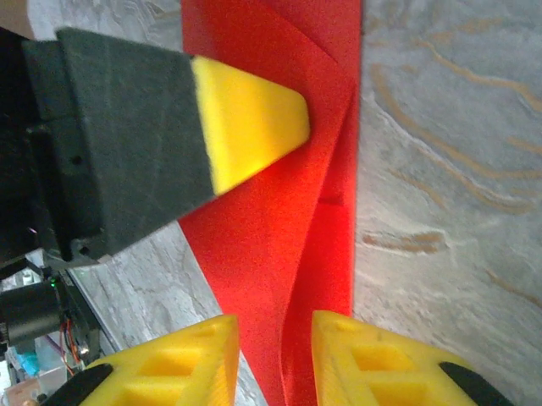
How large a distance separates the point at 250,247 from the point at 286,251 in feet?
0.07

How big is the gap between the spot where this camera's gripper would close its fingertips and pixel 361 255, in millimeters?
35

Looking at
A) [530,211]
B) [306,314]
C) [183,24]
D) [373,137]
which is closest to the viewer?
[530,211]

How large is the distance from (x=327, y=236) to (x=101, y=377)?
7.4 cm

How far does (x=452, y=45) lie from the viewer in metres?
0.08

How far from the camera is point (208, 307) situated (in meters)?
0.17

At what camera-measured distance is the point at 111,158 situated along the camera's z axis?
3.30 inches

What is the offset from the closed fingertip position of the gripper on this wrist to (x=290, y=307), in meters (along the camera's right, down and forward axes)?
(0.006, 0.005, 0.036)

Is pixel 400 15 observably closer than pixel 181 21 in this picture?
Yes

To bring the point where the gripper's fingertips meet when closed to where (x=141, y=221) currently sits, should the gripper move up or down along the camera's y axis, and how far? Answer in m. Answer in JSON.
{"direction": "up", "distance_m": 0.031}

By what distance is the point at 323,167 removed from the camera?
10.8 centimetres

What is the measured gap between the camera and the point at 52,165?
93 millimetres

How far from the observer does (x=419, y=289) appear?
0.09 metres

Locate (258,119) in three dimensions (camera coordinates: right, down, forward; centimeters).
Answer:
(-0.4, -2.3, 9.2)

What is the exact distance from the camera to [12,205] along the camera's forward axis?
90 millimetres

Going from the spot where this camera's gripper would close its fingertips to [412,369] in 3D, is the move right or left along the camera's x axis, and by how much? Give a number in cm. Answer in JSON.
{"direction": "right", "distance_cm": 2.6}

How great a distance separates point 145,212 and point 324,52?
0.234ft

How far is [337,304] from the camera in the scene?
113 millimetres

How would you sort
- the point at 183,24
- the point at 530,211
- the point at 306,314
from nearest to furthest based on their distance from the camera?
the point at 530,211 → the point at 306,314 → the point at 183,24

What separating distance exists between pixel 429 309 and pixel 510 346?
0.062ft

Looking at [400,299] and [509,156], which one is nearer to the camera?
[509,156]

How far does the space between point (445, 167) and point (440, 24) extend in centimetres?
3.4

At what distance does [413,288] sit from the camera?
0.09 metres

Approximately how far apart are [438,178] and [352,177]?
0.081 feet

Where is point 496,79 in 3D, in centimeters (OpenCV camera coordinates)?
(5.0, -2.7, 7.3)

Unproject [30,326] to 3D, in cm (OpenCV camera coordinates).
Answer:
(-26.7, 13.6, 36.3)
